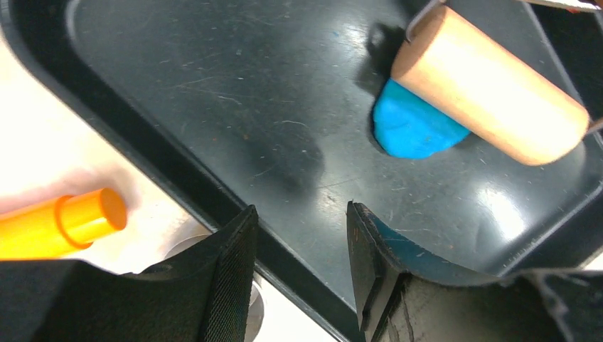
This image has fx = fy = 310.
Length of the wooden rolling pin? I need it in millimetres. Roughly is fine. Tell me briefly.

I'd guess 97 mm.

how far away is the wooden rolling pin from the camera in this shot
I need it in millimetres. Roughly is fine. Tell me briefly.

The depth is 139 mm.

